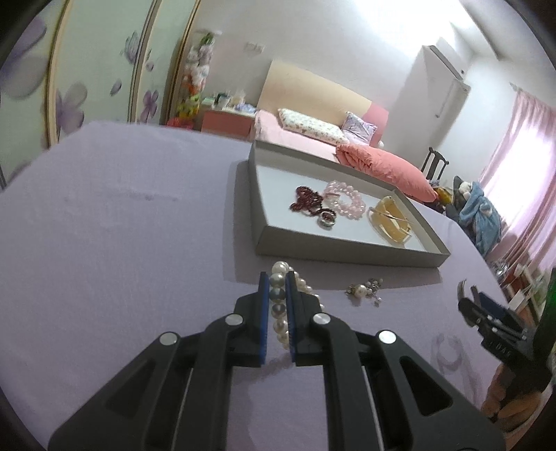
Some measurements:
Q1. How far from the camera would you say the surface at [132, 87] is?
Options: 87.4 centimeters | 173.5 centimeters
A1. 87.4 centimeters

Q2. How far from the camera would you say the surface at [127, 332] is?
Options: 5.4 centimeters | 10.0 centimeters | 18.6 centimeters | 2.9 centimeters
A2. 10.0 centimeters

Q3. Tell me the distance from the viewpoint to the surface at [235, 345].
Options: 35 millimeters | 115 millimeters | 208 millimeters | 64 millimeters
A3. 64 millimeters

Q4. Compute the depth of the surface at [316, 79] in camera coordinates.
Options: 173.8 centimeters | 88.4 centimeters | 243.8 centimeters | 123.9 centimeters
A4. 173.8 centimeters

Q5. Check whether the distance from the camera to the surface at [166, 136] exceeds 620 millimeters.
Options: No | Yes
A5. No

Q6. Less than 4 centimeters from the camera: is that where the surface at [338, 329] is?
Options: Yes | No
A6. No

